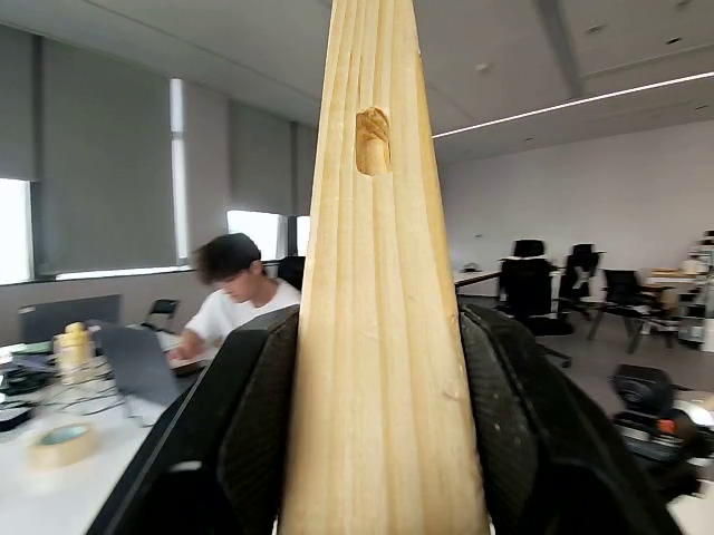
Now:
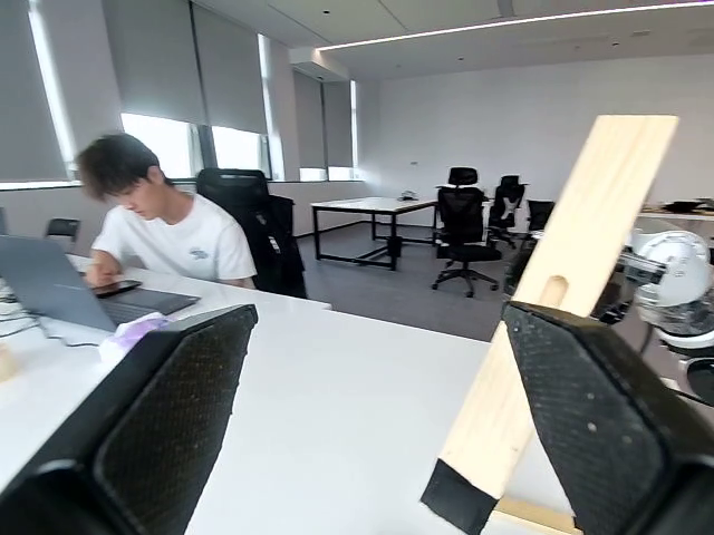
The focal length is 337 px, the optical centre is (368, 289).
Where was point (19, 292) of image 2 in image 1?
[115, 370]
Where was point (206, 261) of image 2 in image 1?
hidden
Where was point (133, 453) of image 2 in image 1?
on the gripper
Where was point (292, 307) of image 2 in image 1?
hidden
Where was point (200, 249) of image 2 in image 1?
hidden
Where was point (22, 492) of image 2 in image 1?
on the gripper
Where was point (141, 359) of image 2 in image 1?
on the gripper
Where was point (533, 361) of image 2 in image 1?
on the gripper
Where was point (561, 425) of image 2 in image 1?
on the gripper
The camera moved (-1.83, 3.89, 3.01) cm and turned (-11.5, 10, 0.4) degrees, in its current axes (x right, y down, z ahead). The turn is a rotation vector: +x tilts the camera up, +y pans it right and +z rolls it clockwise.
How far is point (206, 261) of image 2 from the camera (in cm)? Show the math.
Match in image 1: hidden, so can't triangulate
Estimated depth ≈ 114.3 cm
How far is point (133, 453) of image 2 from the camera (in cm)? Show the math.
Match in image 1: it moves with the camera, so can't triangulate
Estimated depth ≈ 5.2 cm
